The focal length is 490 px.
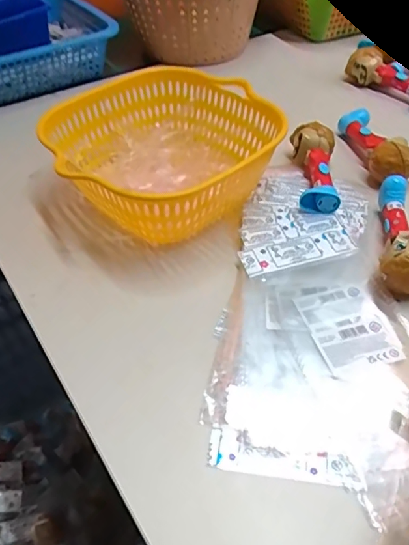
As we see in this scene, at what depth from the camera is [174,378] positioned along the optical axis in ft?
1.17

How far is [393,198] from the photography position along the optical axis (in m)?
0.46

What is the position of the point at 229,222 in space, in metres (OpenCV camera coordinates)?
(0.024, -0.048, 0.474)

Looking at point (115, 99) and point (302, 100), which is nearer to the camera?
point (115, 99)

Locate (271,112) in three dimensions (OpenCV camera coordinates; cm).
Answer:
(6.3, -15.0, 46.0)

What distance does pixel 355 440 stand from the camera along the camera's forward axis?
1.044 ft

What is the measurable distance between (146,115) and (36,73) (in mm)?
209

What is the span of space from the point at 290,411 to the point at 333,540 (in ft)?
0.27

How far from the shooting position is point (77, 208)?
50.0 centimetres

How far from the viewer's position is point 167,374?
360mm

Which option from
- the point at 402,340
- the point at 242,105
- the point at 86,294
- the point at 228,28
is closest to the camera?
the point at 402,340

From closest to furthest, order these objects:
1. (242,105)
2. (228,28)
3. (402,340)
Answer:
(402,340), (242,105), (228,28)

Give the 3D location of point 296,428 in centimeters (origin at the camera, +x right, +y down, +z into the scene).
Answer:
(6.1, 10.4, 32.4)

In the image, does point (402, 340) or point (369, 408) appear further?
point (402, 340)

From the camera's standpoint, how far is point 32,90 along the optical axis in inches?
26.37

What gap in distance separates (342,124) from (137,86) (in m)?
0.24

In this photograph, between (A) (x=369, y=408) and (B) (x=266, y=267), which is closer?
(A) (x=369, y=408)

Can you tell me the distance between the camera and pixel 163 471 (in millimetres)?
306

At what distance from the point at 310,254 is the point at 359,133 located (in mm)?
200

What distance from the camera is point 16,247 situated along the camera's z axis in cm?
46.3

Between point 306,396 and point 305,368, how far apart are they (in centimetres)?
2.2

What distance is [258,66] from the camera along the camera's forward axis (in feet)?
2.51
